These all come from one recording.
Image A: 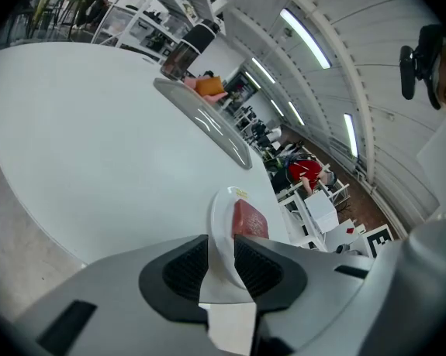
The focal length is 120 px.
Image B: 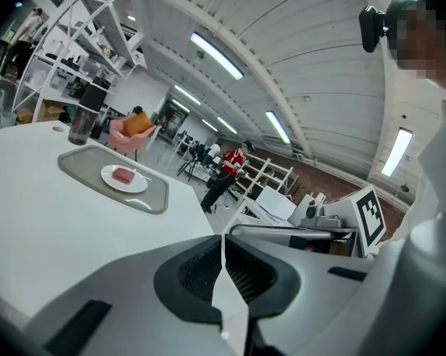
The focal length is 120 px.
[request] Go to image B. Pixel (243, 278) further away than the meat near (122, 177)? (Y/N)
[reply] N
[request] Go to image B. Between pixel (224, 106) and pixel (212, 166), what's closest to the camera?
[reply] Pixel (212, 166)
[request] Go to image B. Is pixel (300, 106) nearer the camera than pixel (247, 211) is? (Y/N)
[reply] Y
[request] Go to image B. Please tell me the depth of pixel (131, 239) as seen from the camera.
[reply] 0.19 meters
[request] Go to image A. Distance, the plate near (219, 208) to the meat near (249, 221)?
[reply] 0.04 meters
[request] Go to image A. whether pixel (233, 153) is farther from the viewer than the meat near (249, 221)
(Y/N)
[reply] Y
